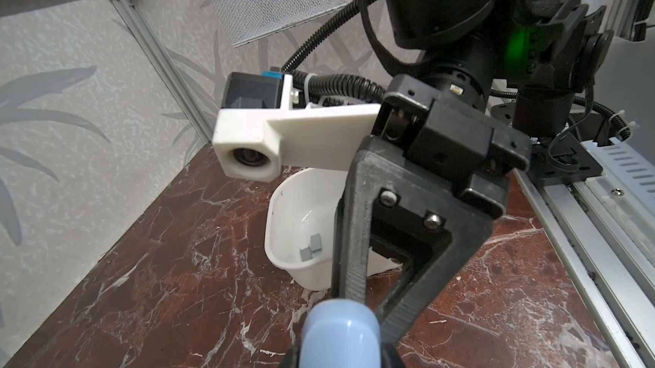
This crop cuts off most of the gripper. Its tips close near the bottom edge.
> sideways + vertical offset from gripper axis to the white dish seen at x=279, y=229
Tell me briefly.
Move 3.0 inches left and 3.1 inches down.
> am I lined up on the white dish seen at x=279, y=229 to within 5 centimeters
No
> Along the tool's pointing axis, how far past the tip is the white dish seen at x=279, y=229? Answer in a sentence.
The remaining forward travel before the fingers are even with the white dish seen at x=279, y=229 is 8.8 inches.
